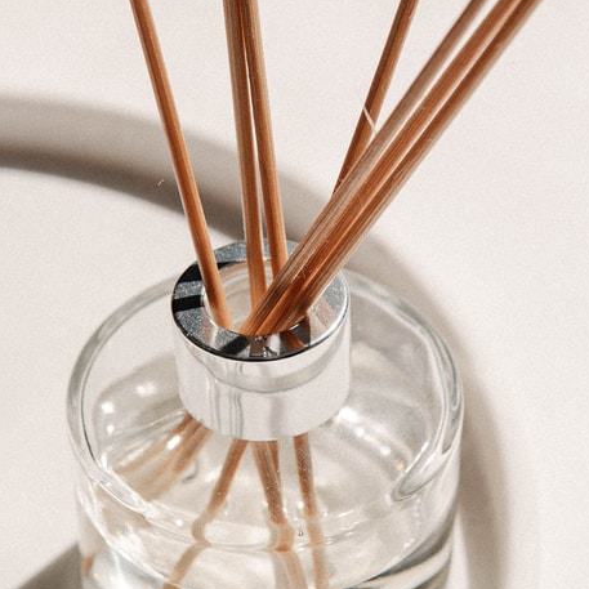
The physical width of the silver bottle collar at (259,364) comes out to 4cm.
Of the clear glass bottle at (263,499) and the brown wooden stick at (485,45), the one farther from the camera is the clear glass bottle.
